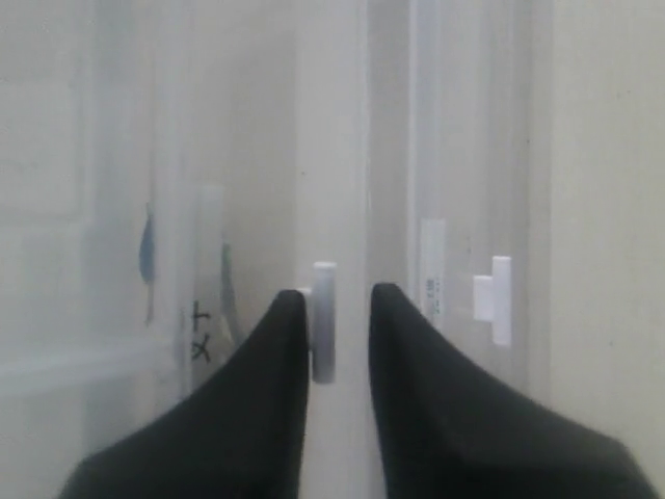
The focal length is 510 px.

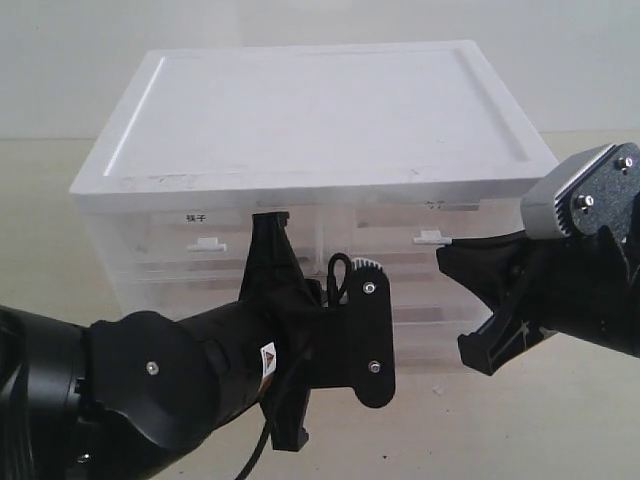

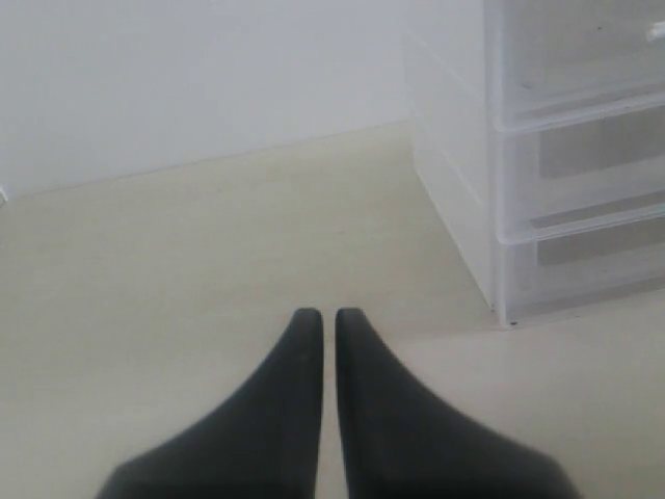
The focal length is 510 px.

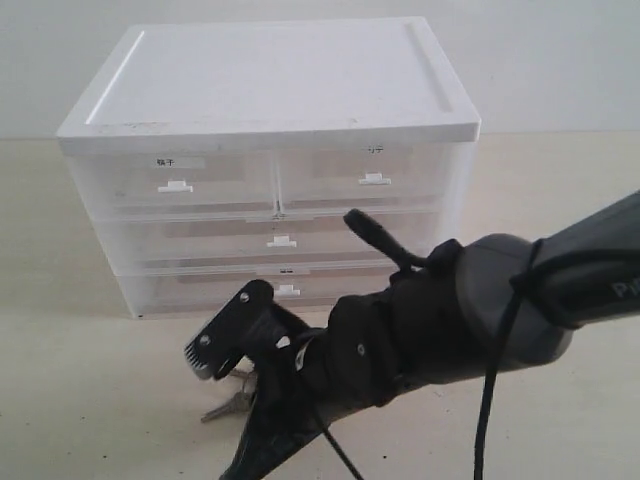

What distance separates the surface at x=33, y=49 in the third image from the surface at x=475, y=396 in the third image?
Straight line: 55.7cm.
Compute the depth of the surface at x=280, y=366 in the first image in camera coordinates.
8.8cm or so.
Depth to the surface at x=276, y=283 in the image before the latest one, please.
About 41.9cm.
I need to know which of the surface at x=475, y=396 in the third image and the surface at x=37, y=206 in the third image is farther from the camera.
The farther one is the surface at x=37, y=206 in the third image.
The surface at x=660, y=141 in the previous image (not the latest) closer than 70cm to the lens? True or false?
true
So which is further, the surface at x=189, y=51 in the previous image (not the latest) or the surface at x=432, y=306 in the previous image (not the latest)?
Probably the surface at x=189, y=51 in the previous image (not the latest).
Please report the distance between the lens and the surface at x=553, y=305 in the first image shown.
Somewhere near 18.6cm.
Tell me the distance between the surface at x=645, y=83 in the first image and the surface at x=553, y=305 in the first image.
Estimated: 8.0cm.
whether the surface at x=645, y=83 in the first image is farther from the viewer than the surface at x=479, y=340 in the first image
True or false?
false
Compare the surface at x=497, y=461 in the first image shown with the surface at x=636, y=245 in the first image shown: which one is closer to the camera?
The surface at x=497, y=461 in the first image shown is nearer the lens.
